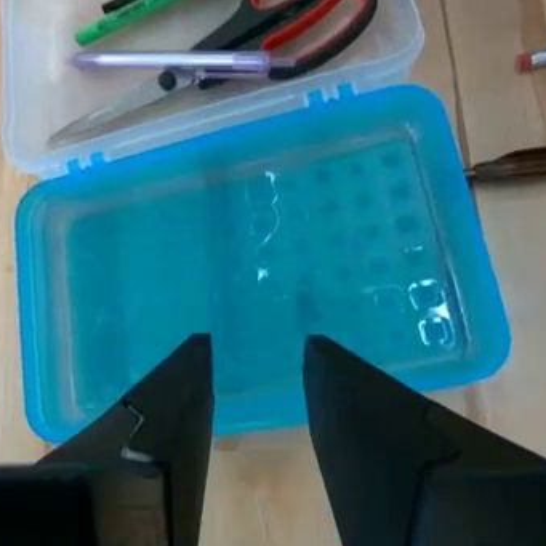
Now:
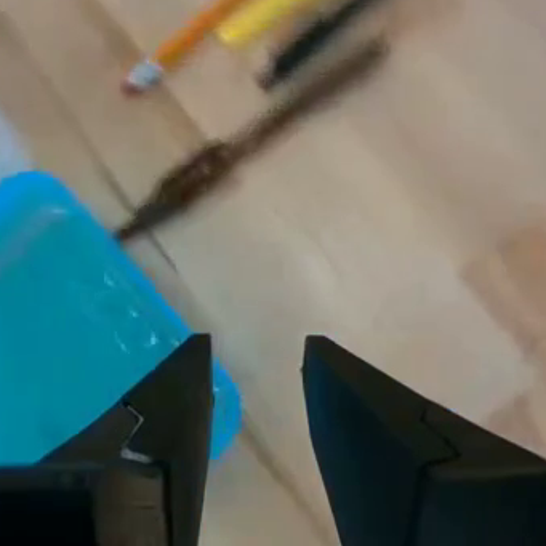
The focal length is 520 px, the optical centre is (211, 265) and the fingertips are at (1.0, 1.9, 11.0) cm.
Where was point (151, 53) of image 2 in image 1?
out of view
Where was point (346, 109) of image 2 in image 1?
out of view
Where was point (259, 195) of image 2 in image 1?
out of view
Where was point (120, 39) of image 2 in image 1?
[539, 17]
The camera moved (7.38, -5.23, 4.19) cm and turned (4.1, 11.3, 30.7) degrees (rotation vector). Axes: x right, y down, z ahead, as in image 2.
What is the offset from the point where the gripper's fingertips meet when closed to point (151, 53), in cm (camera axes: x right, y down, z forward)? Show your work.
Match in image 1: out of view, so can't triangulate
Depth by eye ~ 24.4 cm
Right of the camera = (x - centre x) * depth / focal length = (151 - 211) * 24.4 / 520 = -2.8 cm
Down from the camera = (y - centre y) * depth / focal length = (53 - 265) * 24.4 / 520 = -9.9 cm
From the fingertips = (right, down, depth) - fingertips = (-2.8, -9.9, 24.4) - (1.0, 1.9, 11.0) = (-3.8, -11.8, 13.4) cm
Between the fingers? no
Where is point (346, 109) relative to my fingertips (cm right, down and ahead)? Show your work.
Match in image 1: out of view, so can't triangulate
Depth by eye ~ 22.9 cm
Right of the camera = (x - centre x) * depth / focal length = (346 - 211) * 22.9 / 520 = 5.9 cm
Down from the camera = (y - centre y) * depth / focal length = (109 - 265) * 22.9 / 520 = -6.9 cm
From the fingertips = (right, down, depth) - fingertips = (5.9, -6.9, 22.9) - (1.0, 1.9, 11.0) = (4.9, -8.8, 11.9) cm
Between the fingers? no
